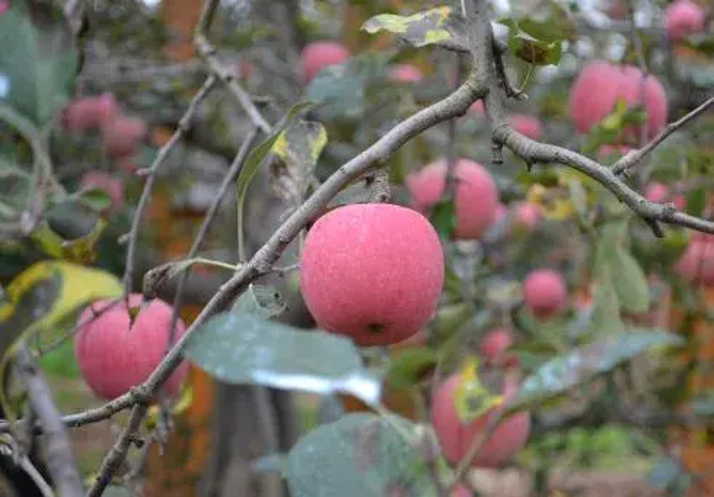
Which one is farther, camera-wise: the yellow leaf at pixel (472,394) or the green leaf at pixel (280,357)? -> The yellow leaf.
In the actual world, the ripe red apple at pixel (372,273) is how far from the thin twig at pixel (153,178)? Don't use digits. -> Twelve inches.
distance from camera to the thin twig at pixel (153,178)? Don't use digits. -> Forty-six inches.
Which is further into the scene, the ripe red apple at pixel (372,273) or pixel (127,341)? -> Pixel (127,341).
